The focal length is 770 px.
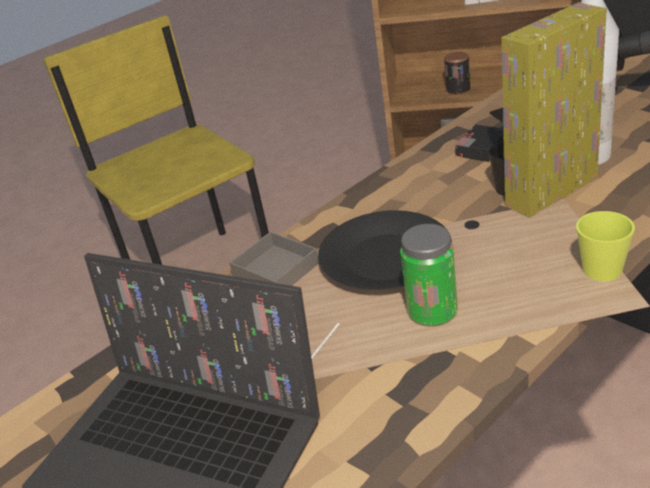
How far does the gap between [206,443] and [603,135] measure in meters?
0.862

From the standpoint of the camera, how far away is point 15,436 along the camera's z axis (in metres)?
1.042

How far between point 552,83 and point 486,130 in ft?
1.065

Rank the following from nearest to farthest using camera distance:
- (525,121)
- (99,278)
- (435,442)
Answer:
(435,442) < (99,278) < (525,121)

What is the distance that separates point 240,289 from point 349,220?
16.91 inches

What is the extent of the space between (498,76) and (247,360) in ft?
5.563

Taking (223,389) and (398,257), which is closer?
(223,389)

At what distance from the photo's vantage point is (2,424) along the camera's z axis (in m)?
1.066

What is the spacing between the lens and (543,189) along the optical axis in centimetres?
126.2

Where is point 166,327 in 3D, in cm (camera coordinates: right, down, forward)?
(-20.7, 10.9, 100.5)

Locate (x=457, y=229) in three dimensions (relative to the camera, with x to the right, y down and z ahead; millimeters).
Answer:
(221, -24, 1275)

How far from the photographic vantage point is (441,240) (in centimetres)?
103.1

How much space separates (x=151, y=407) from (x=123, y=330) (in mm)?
111

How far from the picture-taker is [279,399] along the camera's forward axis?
981 mm

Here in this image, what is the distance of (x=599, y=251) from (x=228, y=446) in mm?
572

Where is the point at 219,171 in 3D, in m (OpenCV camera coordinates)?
(-0.328, -0.227, 2.393)

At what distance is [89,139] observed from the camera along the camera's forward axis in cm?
249.7

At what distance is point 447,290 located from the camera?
1058mm

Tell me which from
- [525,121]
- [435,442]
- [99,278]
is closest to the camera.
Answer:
[435,442]

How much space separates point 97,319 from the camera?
2.635 m

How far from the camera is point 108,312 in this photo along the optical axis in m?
1.043

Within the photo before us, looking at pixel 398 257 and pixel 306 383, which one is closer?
pixel 306 383
